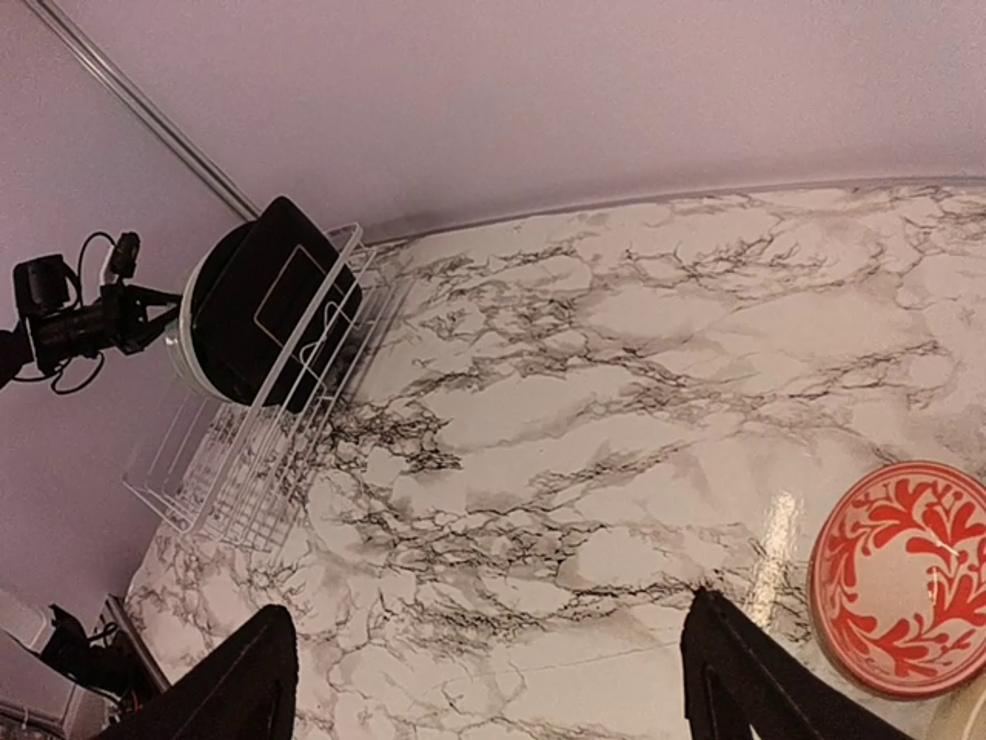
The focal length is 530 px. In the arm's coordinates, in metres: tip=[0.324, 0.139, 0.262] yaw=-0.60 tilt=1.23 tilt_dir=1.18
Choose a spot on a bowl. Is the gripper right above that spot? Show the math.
Bowl: pixel (902, 571)
Spot straight below the gripper: (696, 692)
Error right in the picture ≈ 0.133 m
Error up in the picture ≈ 0.029 m
Picture right, in the arm's axes = (cos(yaw), sin(yaw)) = (cos(-0.60), sin(-0.60)) = (0.825, -0.565)
Picture up, in the arm's axes = (-sin(yaw), cos(yaw)) = (0.565, 0.825)
Move = error right × picture right + error up × picture up = 0.133 × (0.825, -0.565) + 0.029 × (0.565, 0.825) = (0.126, -0.051) m
New position = tip + move = (0.324, 0.139) + (0.126, -0.051) = (0.450, 0.088) m
Distance to move = √(0.126² + (-0.051)²) = 0.136 m
Lined up (within 0.02 m)? 0.136 ≥ 0.02, so no
